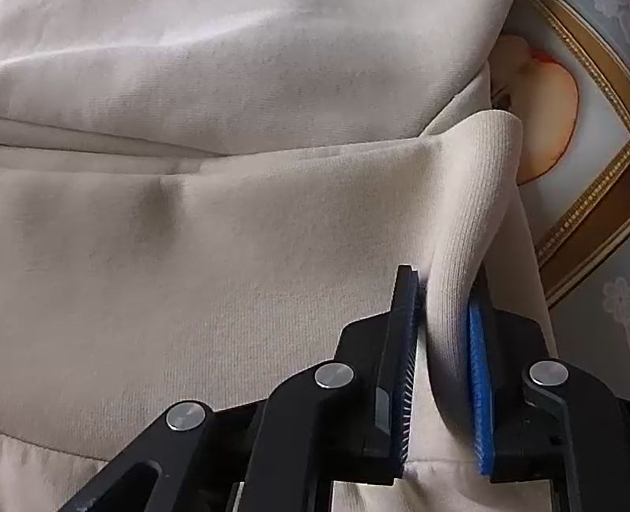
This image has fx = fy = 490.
**Relative to the camera, is the spot at pixel (142, 23) farther off than the spot at pixel (580, 205)? (Y/N)**
Y

**Please estimate how far the spot at pixel (142, 23) lies from the spot at pixel (540, 79).**
0.155 m

**Calculate the distance from the spot at pixel (161, 216) to the spot at pixel (516, 367).**
0.110 m

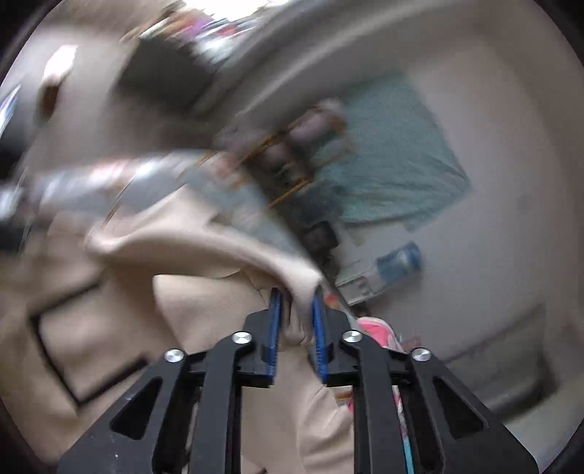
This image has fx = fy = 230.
**Relative to the camera, is the spot at pixel (222, 350) farther off than the spot at pixel (341, 71)? (Y/N)**
N

**Please estimate how far the spot at pixel (206, 148) lies from the spot at pixel (319, 229).**
0.996 m

**Calculate the distance from the spot at pixel (133, 153) to the spot at pixel (180, 70).**
0.583 m

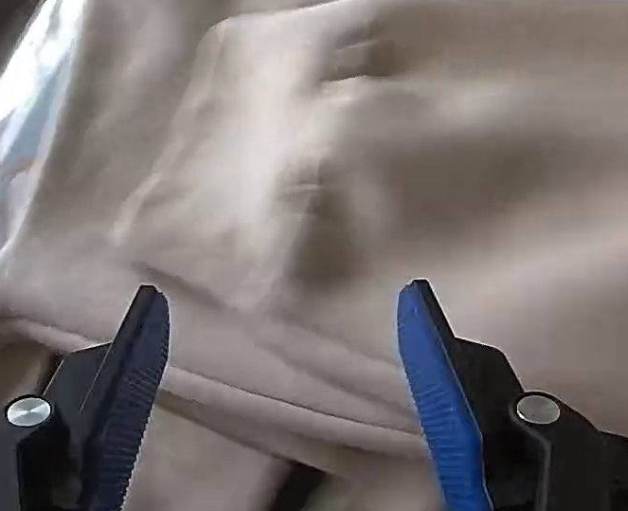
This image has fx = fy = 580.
**Relative to the camera, is the spot at pixel (151, 27) farther off than the spot at pixel (331, 173)? (Y/N)**
Y

**Please estimate how far the spot at pixel (254, 287) lies from the spot at pixel (33, 462).**
0.137 m

**Calculate the distance from the spot at pixel (323, 347) to the spot at pixel (331, 173).**
0.063 m

